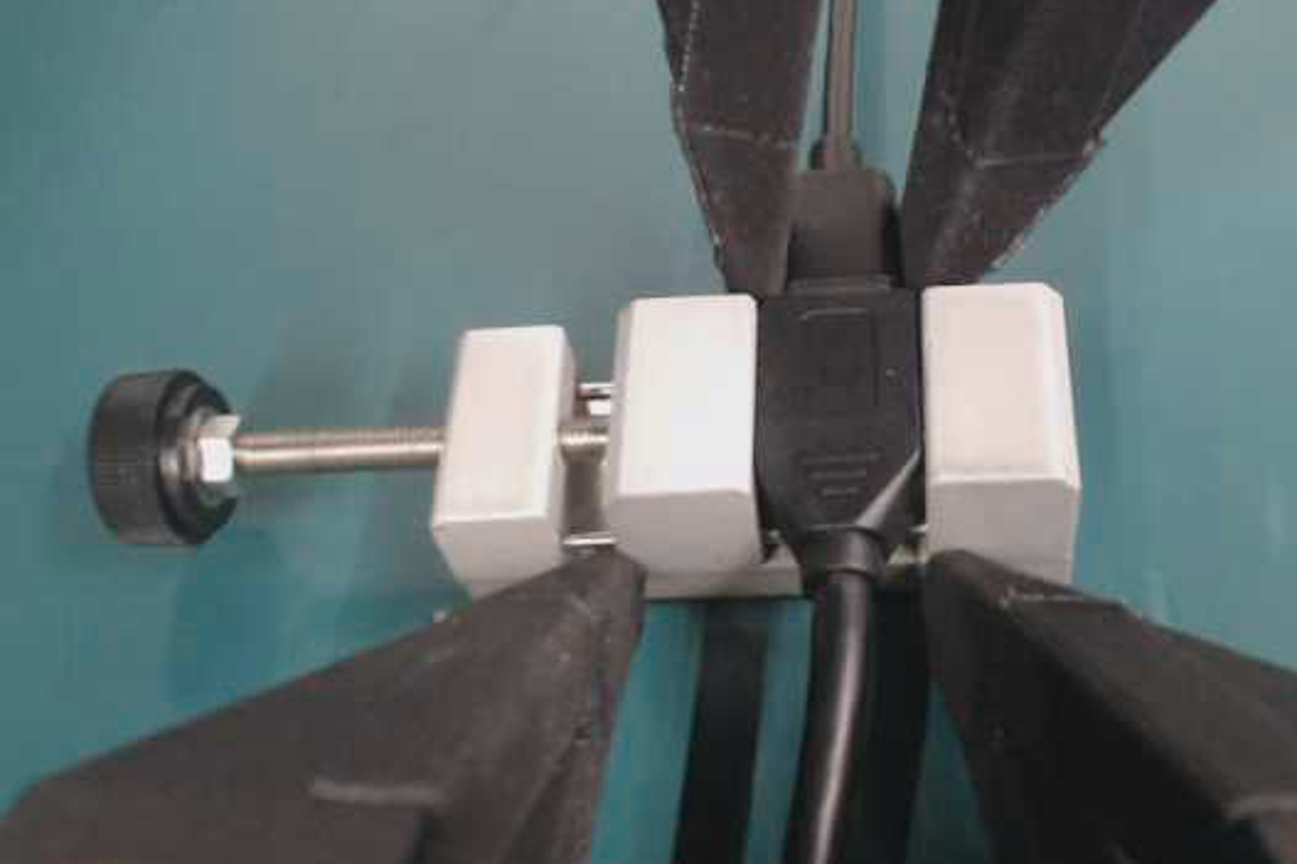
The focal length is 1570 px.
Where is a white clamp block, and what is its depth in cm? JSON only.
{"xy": [997, 434], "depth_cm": 14.8}
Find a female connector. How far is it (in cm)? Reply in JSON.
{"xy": [838, 417], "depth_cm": 15.3}
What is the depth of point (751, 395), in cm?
15.6
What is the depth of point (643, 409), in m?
0.16
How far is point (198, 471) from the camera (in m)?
0.17
